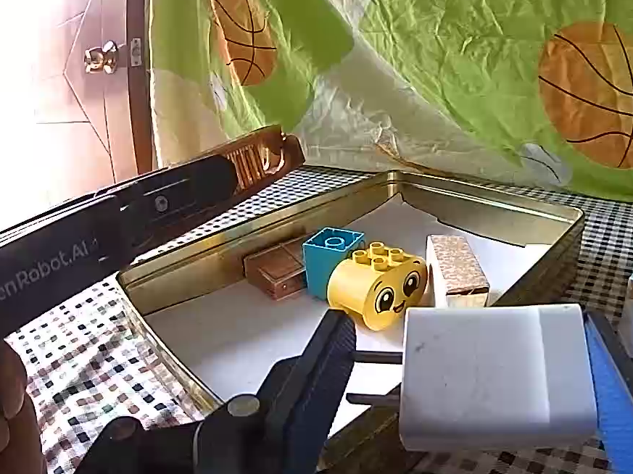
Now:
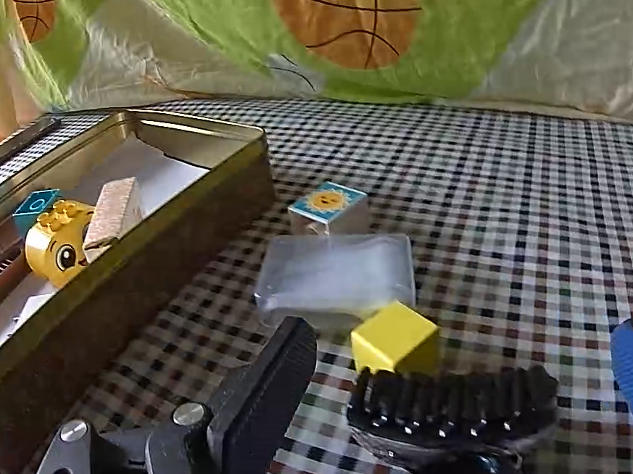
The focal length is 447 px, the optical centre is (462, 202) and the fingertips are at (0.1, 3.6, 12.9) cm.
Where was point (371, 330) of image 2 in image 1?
out of view
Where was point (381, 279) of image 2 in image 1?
out of view
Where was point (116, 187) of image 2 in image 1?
[447, 241]
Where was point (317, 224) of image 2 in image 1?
out of view
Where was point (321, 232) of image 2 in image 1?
out of view
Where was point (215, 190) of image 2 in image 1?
[559, 258]
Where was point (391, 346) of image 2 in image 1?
out of view
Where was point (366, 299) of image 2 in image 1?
out of view
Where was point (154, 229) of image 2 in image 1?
[530, 283]
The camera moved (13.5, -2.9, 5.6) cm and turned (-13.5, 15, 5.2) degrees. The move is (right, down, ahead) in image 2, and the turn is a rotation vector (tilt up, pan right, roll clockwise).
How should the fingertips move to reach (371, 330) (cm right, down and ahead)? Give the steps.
Match in image 1: out of view, so can't triangulate
Depth ≈ 17.5 cm
Right of the camera ≈ -3.7 cm
Down from the camera ≈ 5.2 cm
From the fingertips = (right, down, depth) - fingertips = (-3.7, 5.2, 17.5) - (0.1, 3.6, 12.9) = (-3.8, 1.6, 4.6) cm
Between the fingers? no
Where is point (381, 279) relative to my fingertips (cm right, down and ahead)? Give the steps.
Match in image 1: out of view, so can't triangulate
Depth ≈ 21.4 cm
Right of the camera = (x - centre x) * depth / focal length = (381 - 462) * 21.4 / 447 = -3.9 cm
Down from the camera = (y - centre y) * depth / focal length = (279 - 202) * 21.4 / 447 = 3.7 cm
From the fingertips = (right, down, depth) - fingertips = (-3.9, 3.7, 21.4) - (0.1, 3.6, 12.9) = (-4.0, 0.1, 8.5) cm
Between the fingers? no
